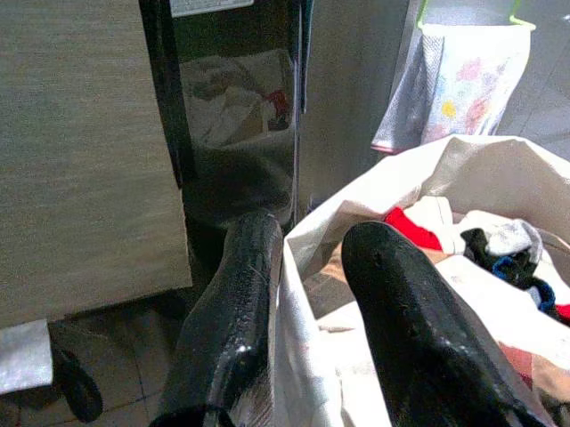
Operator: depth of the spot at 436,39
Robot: 0.494 m
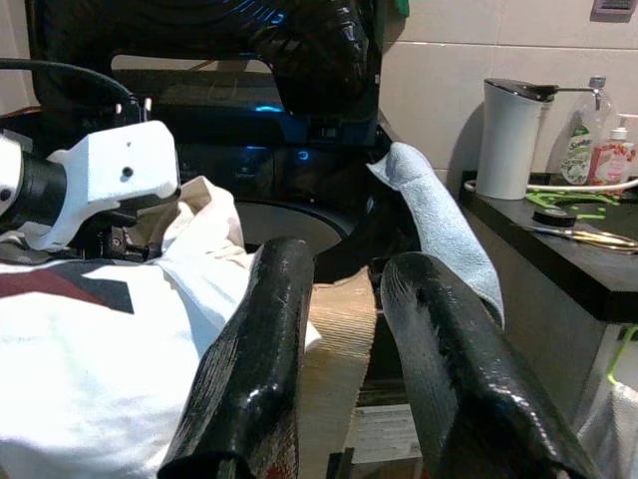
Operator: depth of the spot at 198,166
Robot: 0.656 m
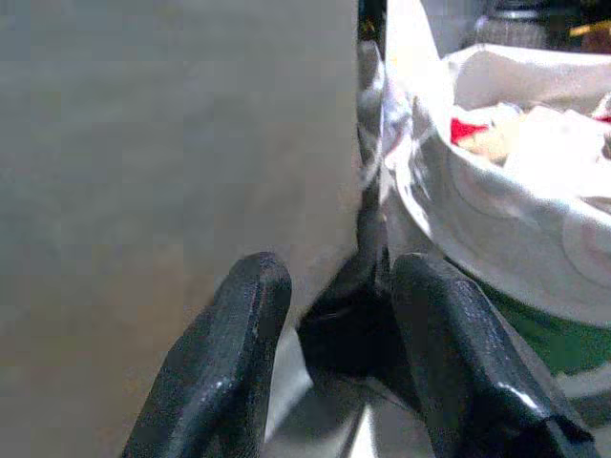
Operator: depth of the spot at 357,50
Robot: 0.283 m
